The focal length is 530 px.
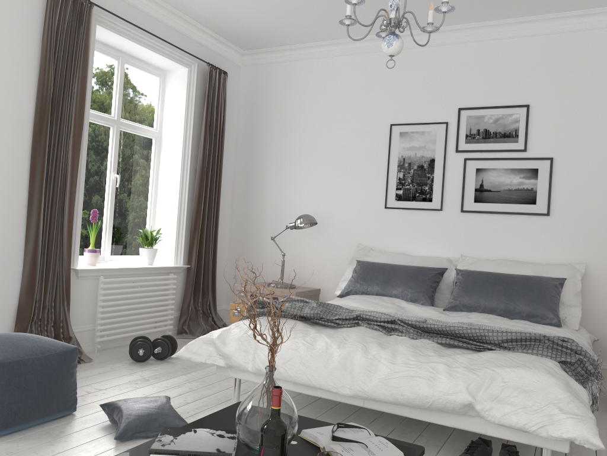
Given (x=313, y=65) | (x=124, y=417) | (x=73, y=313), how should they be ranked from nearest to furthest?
(x=124, y=417), (x=73, y=313), (x=313, y=65)

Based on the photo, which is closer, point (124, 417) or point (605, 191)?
point (124, 417)

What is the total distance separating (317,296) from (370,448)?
326cm

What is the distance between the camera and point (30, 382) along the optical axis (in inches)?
100

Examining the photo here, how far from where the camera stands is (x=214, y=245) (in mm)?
5496

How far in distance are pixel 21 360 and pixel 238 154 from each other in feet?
12.0

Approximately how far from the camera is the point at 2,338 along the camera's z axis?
2.69 metres

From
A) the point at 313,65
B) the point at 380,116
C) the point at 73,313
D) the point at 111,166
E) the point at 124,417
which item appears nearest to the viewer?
the point at 124,417

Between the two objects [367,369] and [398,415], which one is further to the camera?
[398,415]

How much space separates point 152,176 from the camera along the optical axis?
5240 mm

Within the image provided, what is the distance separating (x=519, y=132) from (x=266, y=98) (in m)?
2.63

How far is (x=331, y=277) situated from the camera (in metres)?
5.26

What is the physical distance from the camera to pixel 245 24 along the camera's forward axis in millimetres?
5022

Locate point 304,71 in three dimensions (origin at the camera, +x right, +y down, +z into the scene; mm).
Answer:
(9, -1639, 5516)

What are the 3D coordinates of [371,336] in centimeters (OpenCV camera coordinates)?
(37, 60, 289)

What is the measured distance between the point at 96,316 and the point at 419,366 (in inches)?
109

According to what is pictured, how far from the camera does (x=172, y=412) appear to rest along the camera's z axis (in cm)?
270

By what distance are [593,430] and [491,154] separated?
2.97m

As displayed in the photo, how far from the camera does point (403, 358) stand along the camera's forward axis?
259cm

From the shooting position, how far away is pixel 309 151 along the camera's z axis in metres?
5.44

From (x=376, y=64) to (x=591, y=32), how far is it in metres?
1.85

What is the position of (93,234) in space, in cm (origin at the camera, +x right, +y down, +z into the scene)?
(-176, 6, 441)

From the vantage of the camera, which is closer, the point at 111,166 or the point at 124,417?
the point at 124,417
